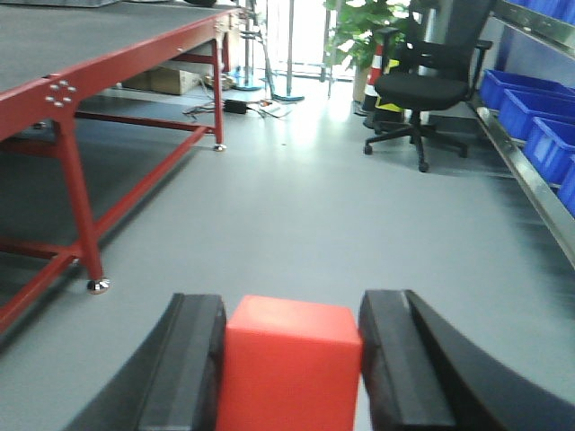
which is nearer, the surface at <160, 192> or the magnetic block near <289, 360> The magnetic block near <289, 360>.
